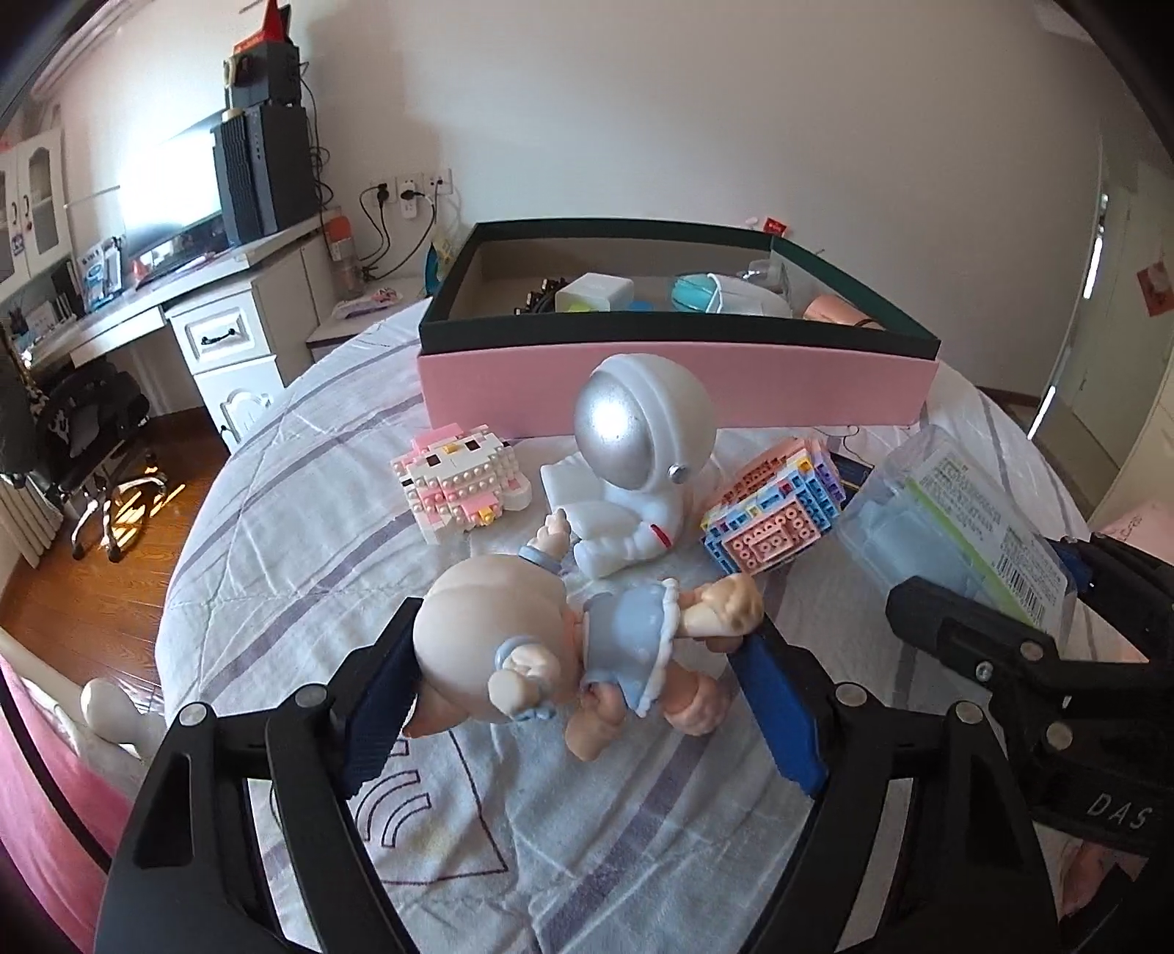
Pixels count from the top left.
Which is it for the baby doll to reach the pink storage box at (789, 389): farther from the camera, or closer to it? farther
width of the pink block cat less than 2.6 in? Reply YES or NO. YES
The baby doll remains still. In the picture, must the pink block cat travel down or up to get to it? down
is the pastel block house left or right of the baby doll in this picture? right
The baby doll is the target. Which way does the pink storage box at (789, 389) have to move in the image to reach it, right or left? left
